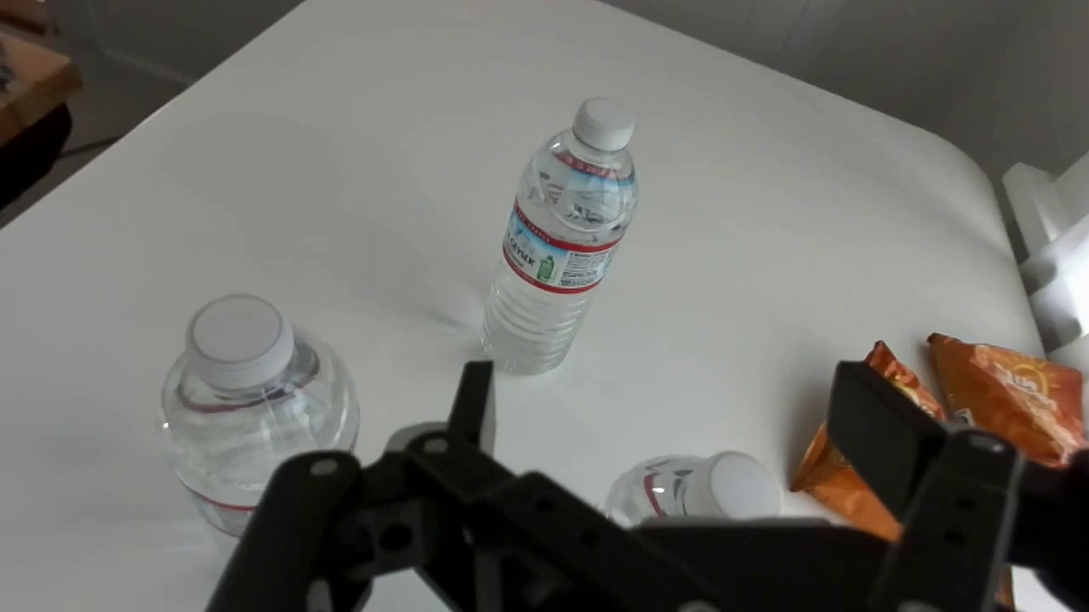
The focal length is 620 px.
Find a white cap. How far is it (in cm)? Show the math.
Location: (240, 337)
Opposite edges: (224, 296), (256, 385)
Span in the image = √((256 - 224)² + (385 - 296)²) = 95 px
Physical span ≈ 2.8 cm
Depth = focal length × physical span / span in the image = 620 × 2.8 / 95 = 18.3 cm
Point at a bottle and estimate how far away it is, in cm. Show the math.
Location: (576, 196)
Opposite edges: (512, 213), (611, 260)
Span in the image = √((611 - 512)² + (260 - 213)²) = 110 px
Physical span ≈ 5.8 cm
Depth = focal length × physical span / span in the image = 620 × 5.8 / 110 = 32.7 cm
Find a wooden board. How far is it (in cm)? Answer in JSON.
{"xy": [43, 86], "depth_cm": 54.4}
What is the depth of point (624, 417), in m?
0.42
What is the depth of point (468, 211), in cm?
50.3
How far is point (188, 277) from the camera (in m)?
0.41
